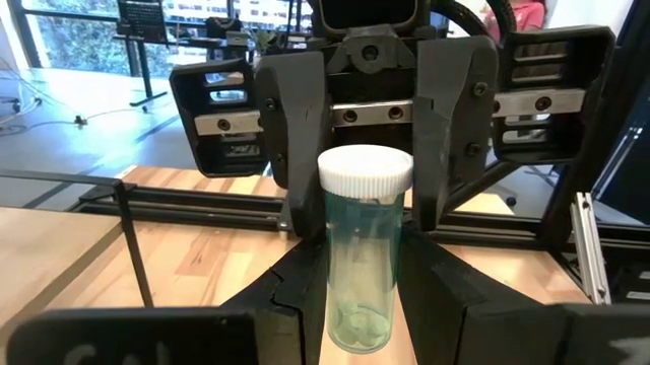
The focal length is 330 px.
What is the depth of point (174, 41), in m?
3.475
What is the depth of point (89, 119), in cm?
315.7
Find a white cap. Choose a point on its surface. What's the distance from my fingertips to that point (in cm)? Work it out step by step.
Where the fingertips would meet: pixel (358, 243), depth: about 11.0 cm
White cap: pixel (364, 170), depth: about 8.4 cm
Forward = object depth - fingertip depth = 8.4 - 11.0 = -2.6 cm
Right of the fingertips: about -0.1 cm
Down from the fingertips: about -2.3 cm
Distance = sqrt(forward^2 + right^2 + down^2) = sqrt((-2.6)^2 + (-0.1)^2 + (-2.3)^2) = 3.5 cm
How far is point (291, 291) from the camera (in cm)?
6.4
